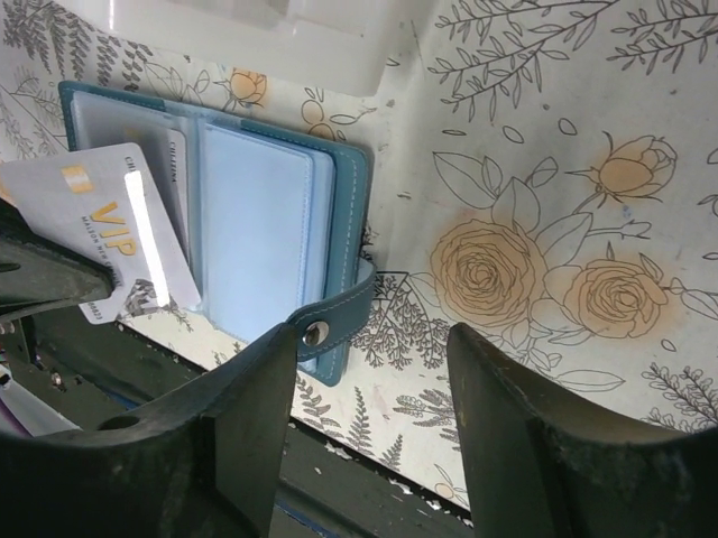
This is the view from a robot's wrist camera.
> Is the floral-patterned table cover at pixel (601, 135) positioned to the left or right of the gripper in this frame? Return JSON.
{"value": "right"}
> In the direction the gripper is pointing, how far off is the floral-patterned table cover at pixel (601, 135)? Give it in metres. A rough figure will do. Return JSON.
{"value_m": 0.03}
